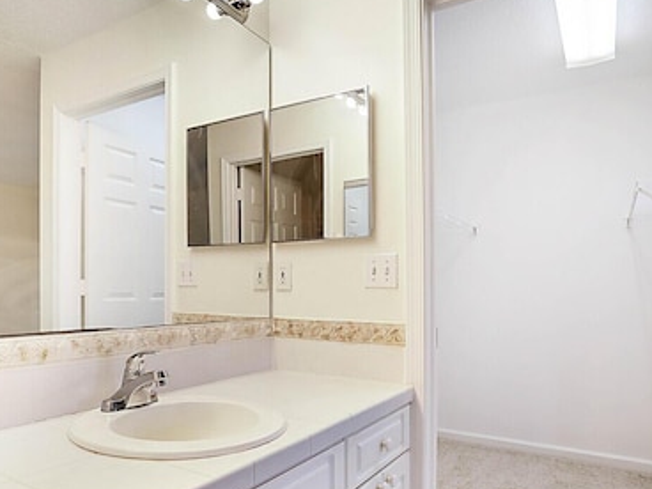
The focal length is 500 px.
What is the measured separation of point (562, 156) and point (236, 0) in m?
2.31

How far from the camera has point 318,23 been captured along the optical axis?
188 cm

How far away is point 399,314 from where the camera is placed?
1.61 metres

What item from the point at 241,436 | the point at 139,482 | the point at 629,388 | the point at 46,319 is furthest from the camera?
the point at 629,388

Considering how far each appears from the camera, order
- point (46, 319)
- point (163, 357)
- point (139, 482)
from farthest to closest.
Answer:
point (163, 357)
point (46, 319)
point (139, 482)

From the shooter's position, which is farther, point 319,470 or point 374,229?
point 374,229

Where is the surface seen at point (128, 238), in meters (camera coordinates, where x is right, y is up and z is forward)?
(-0.60, 0.02, 1.48)

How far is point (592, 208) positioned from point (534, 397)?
3.97ft

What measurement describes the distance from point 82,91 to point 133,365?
74 cm

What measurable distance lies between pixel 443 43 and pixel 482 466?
236cm

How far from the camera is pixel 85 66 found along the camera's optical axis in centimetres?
136

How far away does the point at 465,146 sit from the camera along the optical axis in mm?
3581

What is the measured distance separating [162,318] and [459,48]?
2.13 metres

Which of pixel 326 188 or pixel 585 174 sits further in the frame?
pixel 585 174

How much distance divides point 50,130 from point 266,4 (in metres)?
1.10

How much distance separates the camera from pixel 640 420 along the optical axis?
2.95 m

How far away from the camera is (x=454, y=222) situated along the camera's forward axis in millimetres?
3506

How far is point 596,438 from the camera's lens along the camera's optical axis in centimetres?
304

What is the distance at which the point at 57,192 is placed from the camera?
1.23 metres

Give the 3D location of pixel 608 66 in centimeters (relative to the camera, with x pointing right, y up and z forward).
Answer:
(153, 96, 301)

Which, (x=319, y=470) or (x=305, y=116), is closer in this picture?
(x=319, y=470)

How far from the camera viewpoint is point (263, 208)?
1.92 meters

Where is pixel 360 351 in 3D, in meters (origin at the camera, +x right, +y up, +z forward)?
(0.11, -0.36, 1.66)
